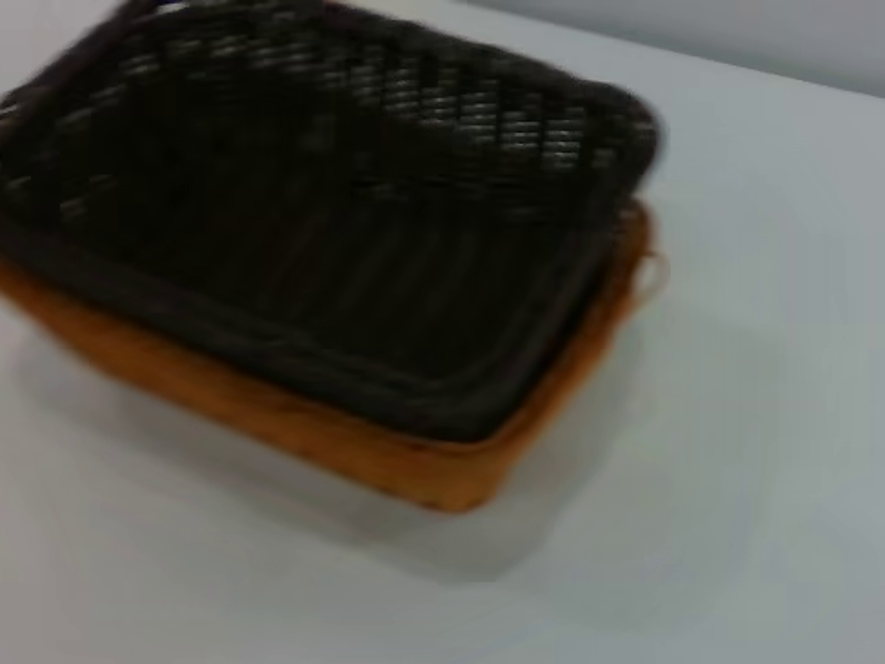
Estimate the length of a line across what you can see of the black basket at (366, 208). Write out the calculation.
Actual span ≈ 30.3 cm
Edges: (27, 83), (595, 291)
Span in pixels = √((595 - 27)² + (291 - 83)²) = 605 px
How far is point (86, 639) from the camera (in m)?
0.486
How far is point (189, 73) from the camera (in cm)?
61.5
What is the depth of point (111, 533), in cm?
51.5
